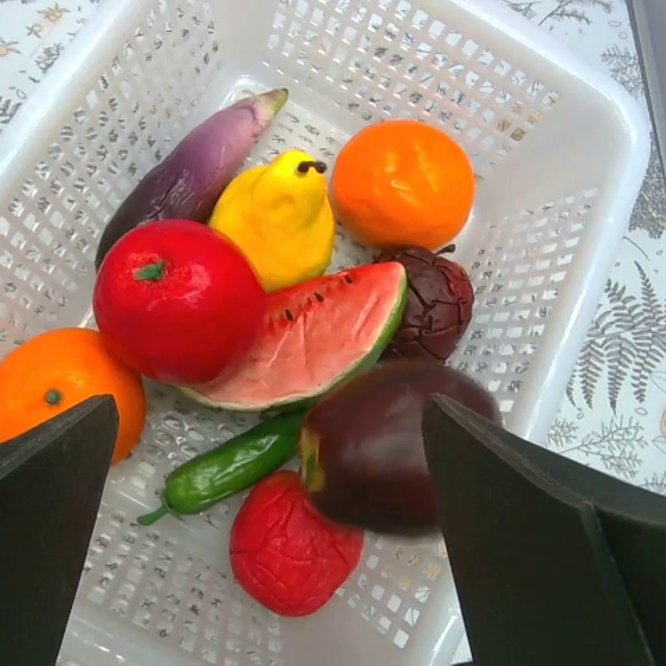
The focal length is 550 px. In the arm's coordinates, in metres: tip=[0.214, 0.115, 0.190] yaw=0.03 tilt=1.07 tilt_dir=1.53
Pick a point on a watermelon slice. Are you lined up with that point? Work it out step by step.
Watermelon slice: pixel (329, 326)
Going straight down, the gripper lands at: (232, 429)
Offset right in the image ≈ 0.041 m
Offset up in the image ≈ 0.047 m
Image right, in the arm's axes = (cos(yaw), sin(yaw)) = (cos(0.03), sin(0.03)) = (1.000, 0.030)
Image up, in the arm's axes = (-sin(yaw), cos(yaw)) = (-0.030, 1.000)
Move = offset right × image right + offset up × image up = 0.041 × (1.000, 0.030) + 0.047 × (-0.030, 1.000) = (0.040, 0.048) m
Goal = tip + move = (0.214, 0.115) + (0.040, 0.048) = (0.254, 0.163) m
Length of the move = √(0.040² + 0.048²) = 0.062 m
Lined up (within 0.02 m)? 0.062 ≥ 0.02, so no
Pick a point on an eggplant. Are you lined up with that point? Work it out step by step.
Eggplant: pixel (183, 188)
Going straight down, the gripper lands at: (232, 429)
Offset right in the image ≈ -0.031 m
Offset up in the image ≈ 0.128 m
Image right, in the arm's axes = (cos(yaw), sin(yaw)) = (cos(0.03), sin(0.03)) = (1.000, 0.030)
Image up, in the arm's axes = (-sin(yaw), cos(yaw)) = (-0.030, 1.000)
Move = offset right × image right + offset up × image up = -0.031 × (1.000, 0.030) + 0.128 × (-0.030, 1.000) = (-0.035, 0.127) m
Goal = tip + move = (0.214, 0.115) + (-0.035, 0.127) = (0.179, 0.242) m
Length of the move = √((-0.035)² + 0.127²) = 0.132 m
Lined up (within 0.02 m)? 0.132 ≥ 0.02, so no
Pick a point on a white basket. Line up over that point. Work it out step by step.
White basket: pixel (554, 135)
Going straight down, the gripper lands at: (232, 429)
Offset right in the image ≈ 0.171 m
Offset up in the image ≈ 0.158 m
Image right, in the arm's axes = (cos(yaw), sin(yaw)) = (cos(0.03), sin(0.03)) = (1.000, 0.030)
Image up, in the arm's axes = (-sin(yaw), cos(yaw)) = (-0.030, 1.000)
Move = offset right × image right + offset up × image up = 0.171 × (1.000, 0.030) + 0.158 × (-0.030, 1.000) = (0.166, 0.163) m
Goal = tip + move = (0.214, 0.115) + (0.166, 0.163) = (0.380, 0.278) m
Length of the move = √(0.166² + 0.163²) = 0.233 m
Lined up already (within 0.02 m)? 0.233 ≥ 0.02, so no
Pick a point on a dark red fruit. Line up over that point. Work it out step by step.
Dark red fruit: pixel (436, 318)
Going straight down, the gripper lands at: (232, 429)
Offset right in the image ≈ 0.099 m
Offset up in the image ≈ 0.053 m
Image right, in the arm's axes = (cos(yaw), sin(yaw)) = (cos(0.03), sin(0.03)) = (1.000, 0.030)
Image up, in the arm's axes = (-sin(yaw), cos(yaw)) = (-0.030, 1.000)
Move = offset right × image right + offset up × image up = 0.099 × (1.000, 0.030) + 0.053 × (-0.030, 1.000) = (0.097, 0.056) m
Goal = tip + move = (0.214, 0.115) + (0.097, 0.056) = (0.311, 0.171) m
Length of the move = √(0.097² + 0.056²) = 0.112 m
Lined up already (within 0.02 m)? 0.112 ≥ 0.02, so no
